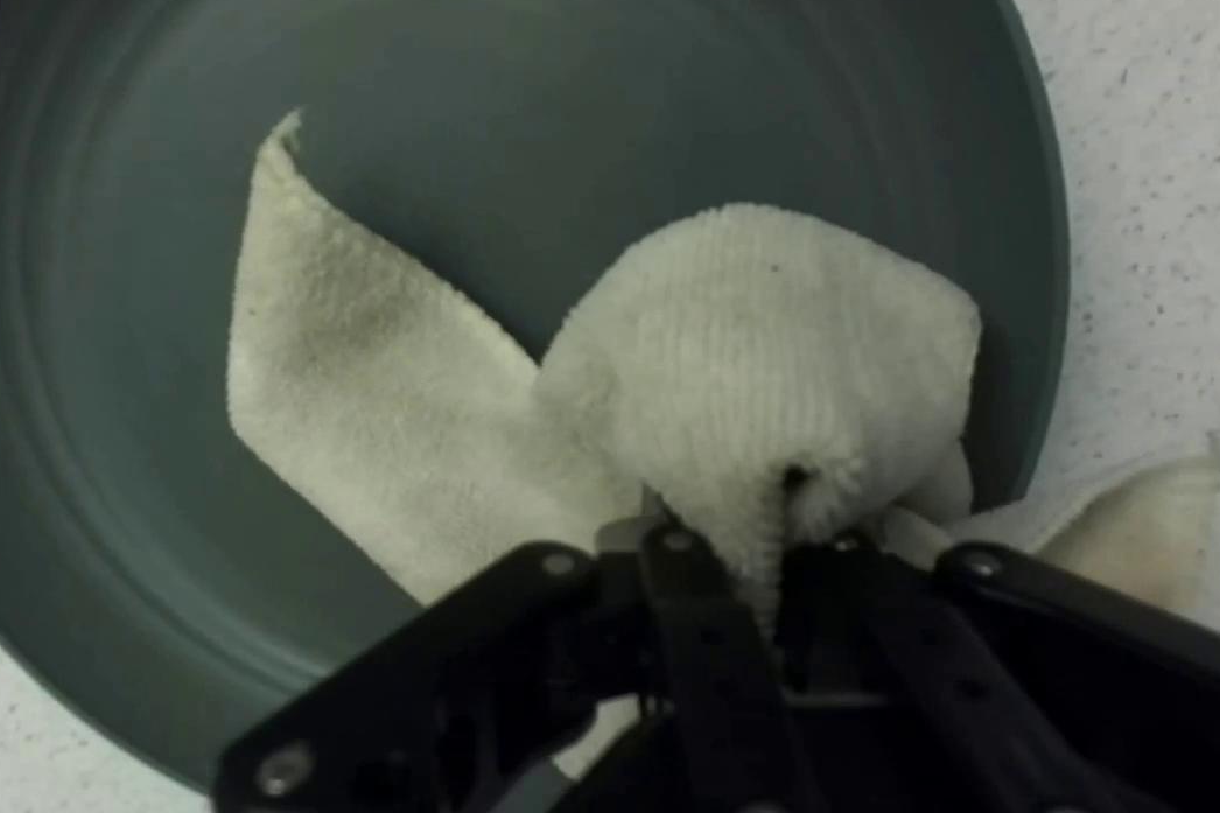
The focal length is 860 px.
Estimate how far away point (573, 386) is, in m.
0.161
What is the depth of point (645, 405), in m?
0.146
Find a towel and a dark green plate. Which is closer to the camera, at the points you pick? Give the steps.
Towel: at (747, 389), depth ≈ 13.8 cm
Dark green plate: at (549, 109), depth ≈ 19.0 cm
Depths: 13.8 < 19.0
Closer: towel
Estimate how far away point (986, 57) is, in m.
0.172
